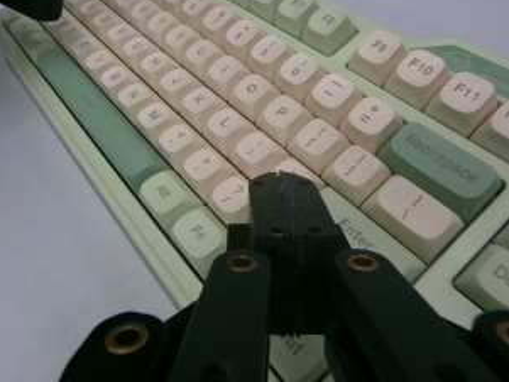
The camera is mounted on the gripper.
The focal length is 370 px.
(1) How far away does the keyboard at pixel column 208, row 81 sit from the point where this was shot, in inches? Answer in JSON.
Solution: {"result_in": 6.7}
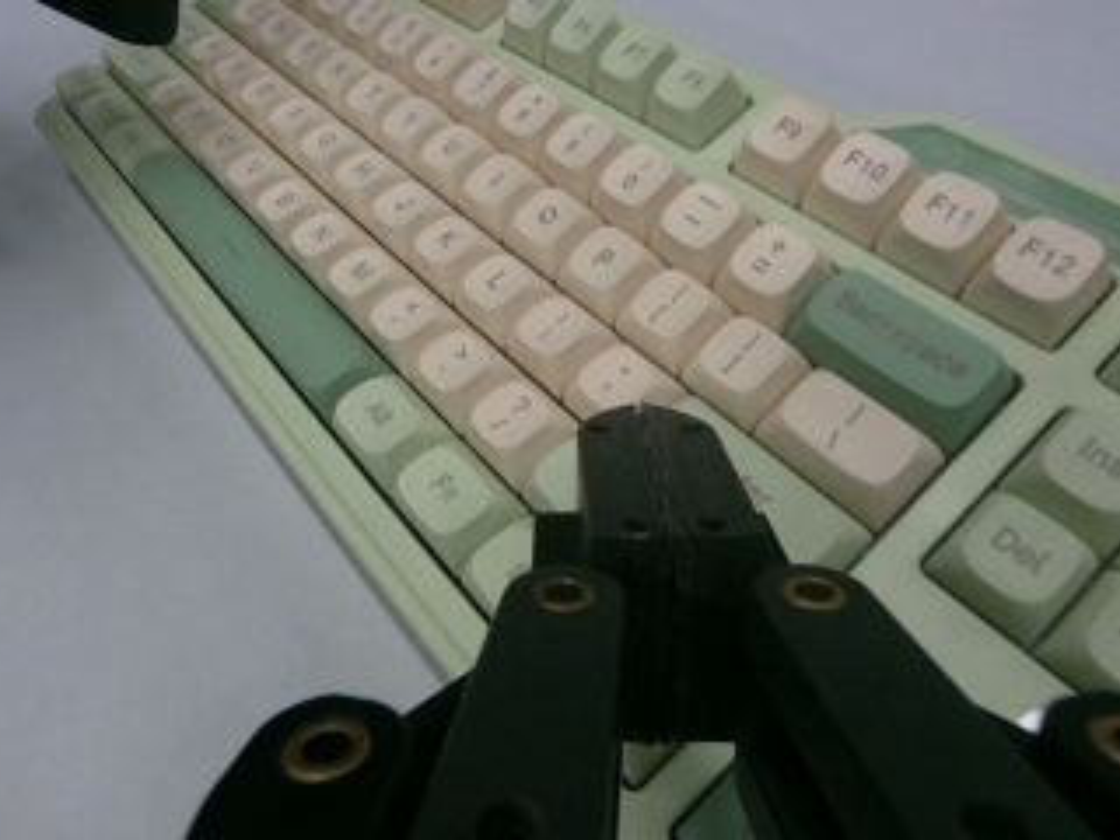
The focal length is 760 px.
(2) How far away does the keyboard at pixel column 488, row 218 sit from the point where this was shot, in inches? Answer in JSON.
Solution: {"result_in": 6.9}
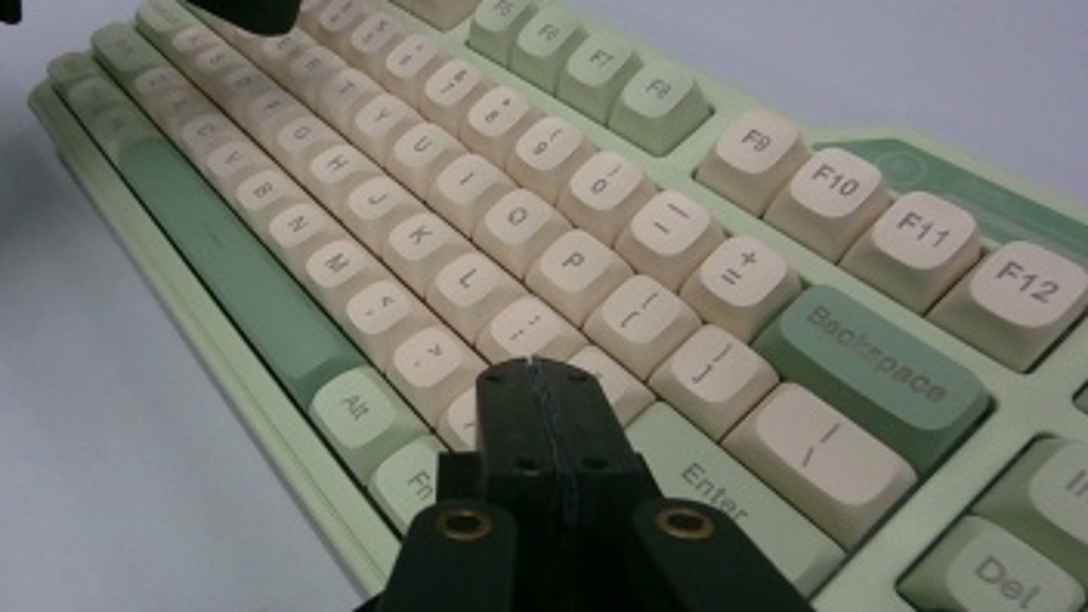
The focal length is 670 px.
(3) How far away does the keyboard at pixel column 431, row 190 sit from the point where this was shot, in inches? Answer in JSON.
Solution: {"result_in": 6.7}
